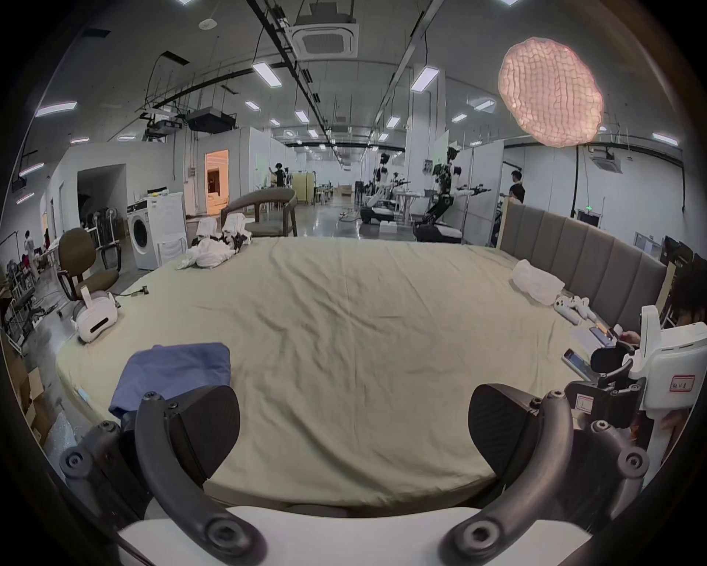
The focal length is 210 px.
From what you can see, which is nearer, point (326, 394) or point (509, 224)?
point (326, 394)

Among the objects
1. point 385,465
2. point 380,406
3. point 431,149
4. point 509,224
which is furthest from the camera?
point 431,149

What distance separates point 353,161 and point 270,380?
8001mm

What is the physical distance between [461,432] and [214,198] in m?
8.339

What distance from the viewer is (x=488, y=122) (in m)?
5.651

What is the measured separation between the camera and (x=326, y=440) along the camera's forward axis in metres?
0.220

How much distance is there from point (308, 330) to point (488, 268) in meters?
0.861

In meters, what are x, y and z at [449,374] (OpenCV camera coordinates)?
(0.174, 0.165, 0.330)

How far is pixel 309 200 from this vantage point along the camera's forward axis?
6891 millimetres

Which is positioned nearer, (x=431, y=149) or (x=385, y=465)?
(x=385, y=465)

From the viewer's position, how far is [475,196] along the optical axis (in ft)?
9.585

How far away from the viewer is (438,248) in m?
1.095

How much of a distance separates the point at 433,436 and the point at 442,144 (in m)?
4.663

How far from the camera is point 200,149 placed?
5.001 m

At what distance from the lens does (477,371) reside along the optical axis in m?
0.331

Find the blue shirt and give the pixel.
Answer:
(174, 373)

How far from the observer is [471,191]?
7.712ft

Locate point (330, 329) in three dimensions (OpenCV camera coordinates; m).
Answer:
(-0.049, 0.099, 0.434)
